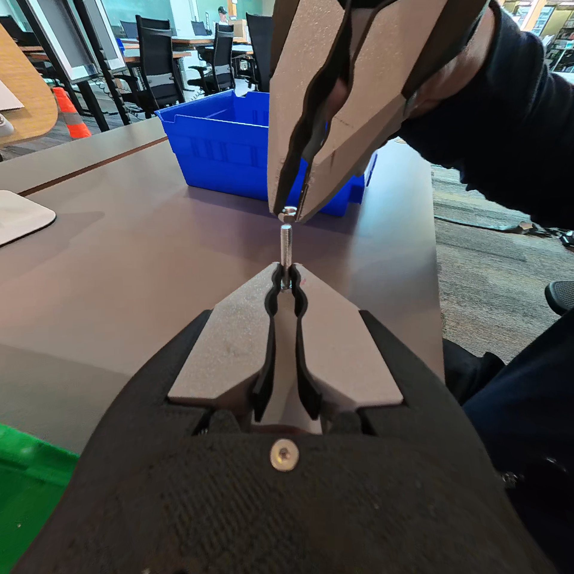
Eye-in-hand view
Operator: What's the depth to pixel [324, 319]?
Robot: 9.1 centimetres
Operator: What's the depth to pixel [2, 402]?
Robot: 16.5 centimetres
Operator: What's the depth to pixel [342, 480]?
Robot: 4.6 centimetres
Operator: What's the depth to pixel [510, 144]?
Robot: 20.6 centimetres
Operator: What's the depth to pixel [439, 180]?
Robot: 230.1 centimetres
